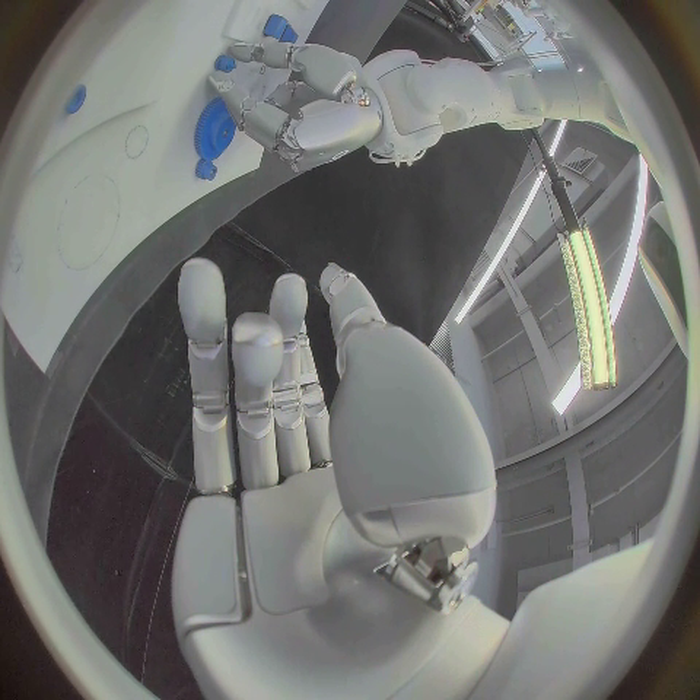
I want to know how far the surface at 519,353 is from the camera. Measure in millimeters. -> 2019
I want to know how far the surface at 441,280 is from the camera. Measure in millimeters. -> 1006
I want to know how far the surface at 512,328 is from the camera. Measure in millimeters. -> 2153
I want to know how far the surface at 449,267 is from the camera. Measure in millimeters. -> 956
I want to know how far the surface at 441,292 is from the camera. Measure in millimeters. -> 1053
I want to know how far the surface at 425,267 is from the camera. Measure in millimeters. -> 959
